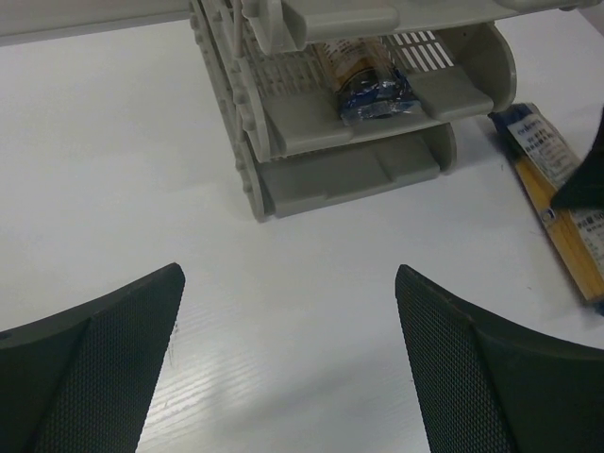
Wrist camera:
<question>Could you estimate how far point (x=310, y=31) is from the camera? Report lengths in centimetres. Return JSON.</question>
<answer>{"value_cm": 19.2}</answer>
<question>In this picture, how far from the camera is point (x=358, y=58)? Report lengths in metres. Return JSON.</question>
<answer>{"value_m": 0.332}</answer>
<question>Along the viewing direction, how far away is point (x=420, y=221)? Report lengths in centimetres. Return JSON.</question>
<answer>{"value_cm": 42.1}</answer>
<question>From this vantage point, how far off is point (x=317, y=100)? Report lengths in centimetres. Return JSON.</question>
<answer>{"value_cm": 32.4}</answer>
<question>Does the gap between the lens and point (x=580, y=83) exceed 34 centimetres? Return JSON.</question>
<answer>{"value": true}</answer>
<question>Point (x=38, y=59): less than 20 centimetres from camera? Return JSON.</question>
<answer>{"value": false}</answer>
